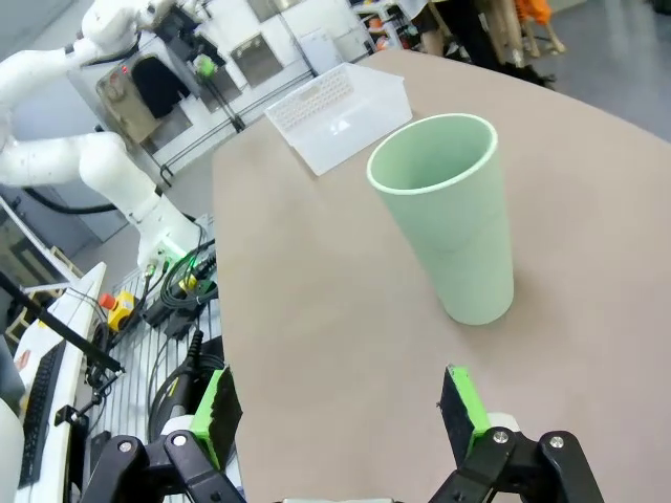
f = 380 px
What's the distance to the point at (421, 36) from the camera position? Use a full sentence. The depth at the point at (421, 36) is 2.02 m.
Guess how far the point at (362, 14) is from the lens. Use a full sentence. The distance between the lens and the point at (362, 14) is 2.79 m.
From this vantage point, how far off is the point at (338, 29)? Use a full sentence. In this image, the depth of the point at (338, 29) is roughly 3.45 m.
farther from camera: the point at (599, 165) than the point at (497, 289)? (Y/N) Y
